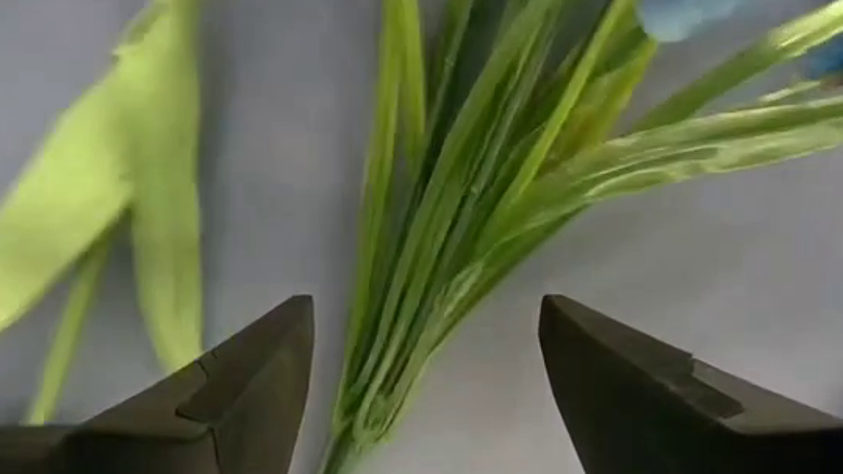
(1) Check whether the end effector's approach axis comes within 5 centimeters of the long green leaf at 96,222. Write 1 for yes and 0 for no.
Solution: 0
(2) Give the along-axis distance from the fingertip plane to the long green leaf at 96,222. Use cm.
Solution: 0.9
